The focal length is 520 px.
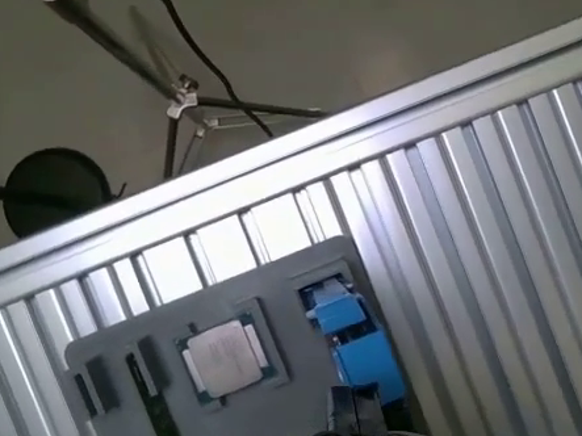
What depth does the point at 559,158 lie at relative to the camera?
1.147 feet

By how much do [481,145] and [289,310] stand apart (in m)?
0.171

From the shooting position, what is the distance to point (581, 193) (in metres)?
0.346

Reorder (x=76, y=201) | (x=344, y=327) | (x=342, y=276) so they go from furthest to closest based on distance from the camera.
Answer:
1. (x=76, y=201)
2. (x=342, y=276)
3. (x=344, y=327)

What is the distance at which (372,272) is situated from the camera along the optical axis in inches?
13.66

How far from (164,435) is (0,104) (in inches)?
43.55

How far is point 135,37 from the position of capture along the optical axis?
47.25 inches

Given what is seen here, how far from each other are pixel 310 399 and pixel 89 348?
0.149 meters

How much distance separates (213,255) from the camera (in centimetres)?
35.3

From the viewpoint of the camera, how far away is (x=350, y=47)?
117.3cm

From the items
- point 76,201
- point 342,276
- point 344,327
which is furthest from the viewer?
point 76,201

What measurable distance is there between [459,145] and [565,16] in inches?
40.51

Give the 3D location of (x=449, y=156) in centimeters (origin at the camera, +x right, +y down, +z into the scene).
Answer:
(10.8, -4.1, 35.4)

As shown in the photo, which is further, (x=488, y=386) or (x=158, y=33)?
(x=158, y=33)

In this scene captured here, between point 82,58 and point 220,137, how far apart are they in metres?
0.379

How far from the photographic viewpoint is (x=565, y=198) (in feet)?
1.139

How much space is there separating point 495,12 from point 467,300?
1.026m

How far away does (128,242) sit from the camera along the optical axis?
1.159 ft

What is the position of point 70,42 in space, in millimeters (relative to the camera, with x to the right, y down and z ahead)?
(-496, -393, 1202)

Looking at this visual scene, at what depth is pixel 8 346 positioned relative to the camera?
1.156 feet

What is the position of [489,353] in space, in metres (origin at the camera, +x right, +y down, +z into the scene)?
(0.134, 0.092, 0.341)

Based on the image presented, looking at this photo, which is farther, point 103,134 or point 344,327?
point 103,134

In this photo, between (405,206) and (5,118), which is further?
(5,118)
